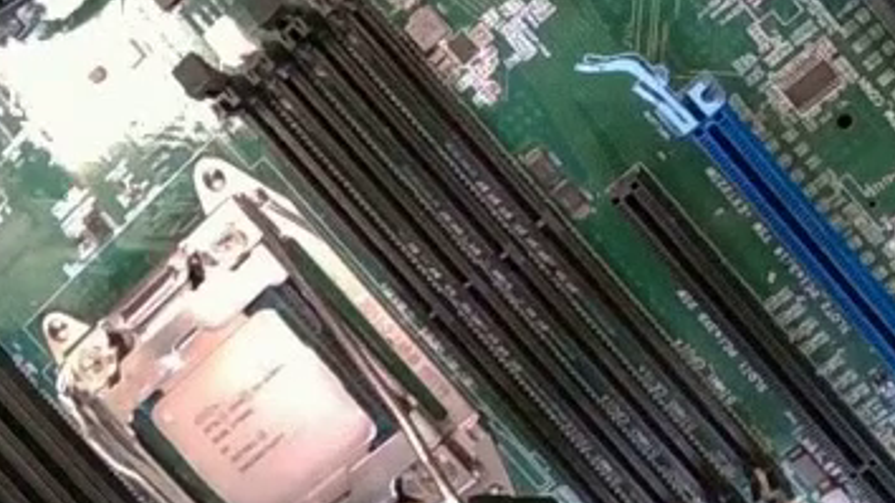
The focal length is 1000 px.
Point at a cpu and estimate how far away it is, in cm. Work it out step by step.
Position in the image: (254, 415)
Edge pixels: (202, 354), (323, 489)
Apparent size = √((323 - 202)² + (489 - 354)²) = 181 px
True size ≈ 4.1 cm
Distance = focal length × true size / apparent size = 1000 × 4.1 / 181 = 22.7 cm
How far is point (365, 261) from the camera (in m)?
0.216
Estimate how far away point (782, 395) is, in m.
0.201
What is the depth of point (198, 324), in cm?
22.4
